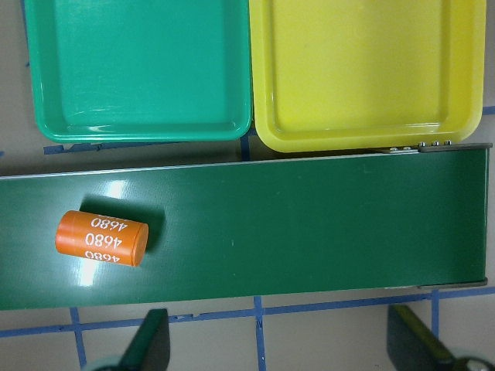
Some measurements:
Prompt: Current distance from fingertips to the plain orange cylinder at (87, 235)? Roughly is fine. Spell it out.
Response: two hundred seventy-nine millimetres

